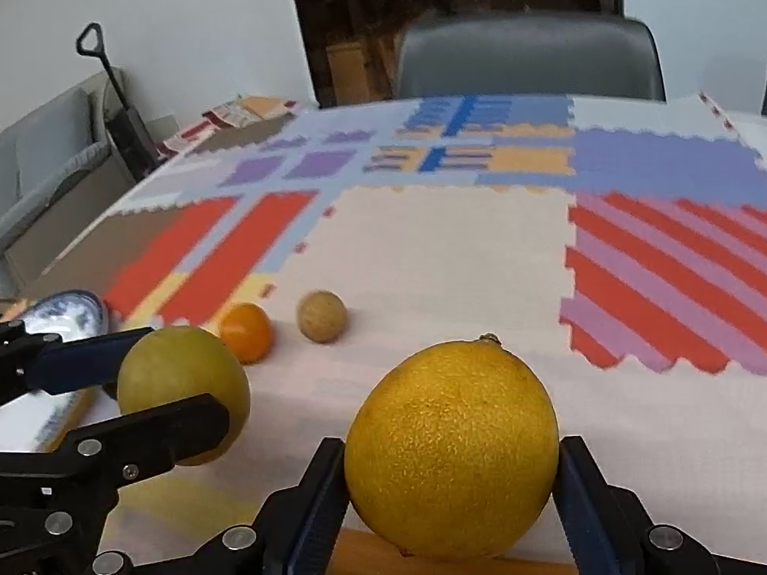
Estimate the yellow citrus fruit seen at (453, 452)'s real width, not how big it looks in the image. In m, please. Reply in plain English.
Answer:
A grasp on the yellow citrus fruit seen at (453, 452) requires a jaw opening of about 0.052 m.
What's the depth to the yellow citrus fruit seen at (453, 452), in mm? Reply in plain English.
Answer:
Looking through the camera, the yellow citrus fruit seen at (453, 452) is about 94 mm away.
